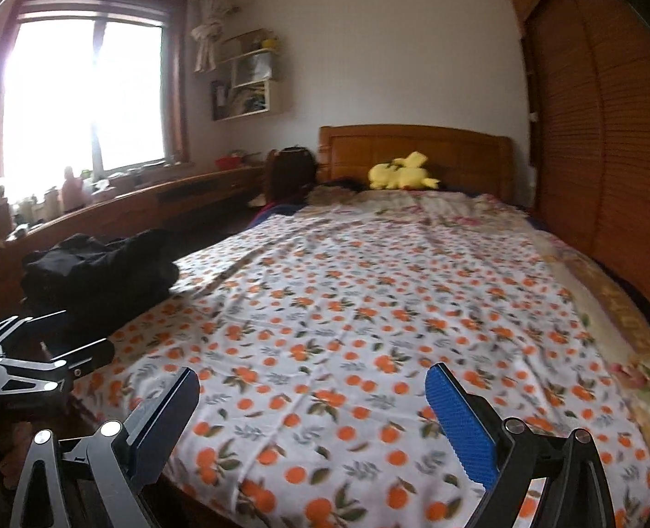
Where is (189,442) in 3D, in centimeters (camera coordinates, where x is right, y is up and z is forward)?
(-15.6, -20.4, 25.1)

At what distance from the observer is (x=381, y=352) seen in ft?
1.346

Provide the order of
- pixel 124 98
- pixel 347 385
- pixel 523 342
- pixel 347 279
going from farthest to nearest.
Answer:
pixel 124 98 → pixel 347 279 → pixel 523 342 → pixel 347 385

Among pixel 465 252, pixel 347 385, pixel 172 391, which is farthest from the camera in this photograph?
pixel 465 252

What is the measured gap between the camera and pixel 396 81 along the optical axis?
5.883 feet

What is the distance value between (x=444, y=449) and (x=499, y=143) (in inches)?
83.31

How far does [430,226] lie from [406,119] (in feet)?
3.931

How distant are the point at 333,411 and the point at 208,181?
172.3 centimetres

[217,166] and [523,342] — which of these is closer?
[523,342]

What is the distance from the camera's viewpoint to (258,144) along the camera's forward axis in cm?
234.3

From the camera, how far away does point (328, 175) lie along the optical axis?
211.0 cm

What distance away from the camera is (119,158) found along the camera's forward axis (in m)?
1.458

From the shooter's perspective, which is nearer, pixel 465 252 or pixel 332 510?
pixel 332 510

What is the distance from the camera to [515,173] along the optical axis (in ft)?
5.619

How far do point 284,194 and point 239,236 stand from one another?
0.643m

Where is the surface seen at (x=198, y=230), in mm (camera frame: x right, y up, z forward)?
(-766, 217, 1597)

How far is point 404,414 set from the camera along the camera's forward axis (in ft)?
0.961

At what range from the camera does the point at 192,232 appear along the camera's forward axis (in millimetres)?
1547

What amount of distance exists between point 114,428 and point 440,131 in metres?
2.205

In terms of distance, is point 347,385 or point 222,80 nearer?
point 347,385

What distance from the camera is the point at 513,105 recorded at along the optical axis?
60.29 inches

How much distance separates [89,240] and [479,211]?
175.0cm

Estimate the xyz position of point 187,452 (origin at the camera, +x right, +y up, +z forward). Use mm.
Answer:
(-155, -209, 238)
